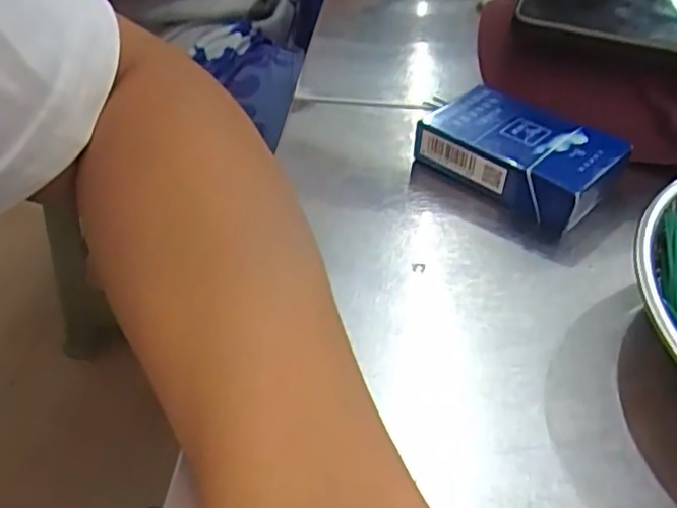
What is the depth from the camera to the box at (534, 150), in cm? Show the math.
Edges: (429, 112), (600, 202)
True span parallel to the image plane ≈ 9.6 cm
Span in the image = √((600 − 429)² + (202 − 112)²) = 193 px
Focal length ≈ 660 px
Distance = focal length × true span ÷ span in the image = 660 × 9.6 ÷ 193 = 32.8 cm
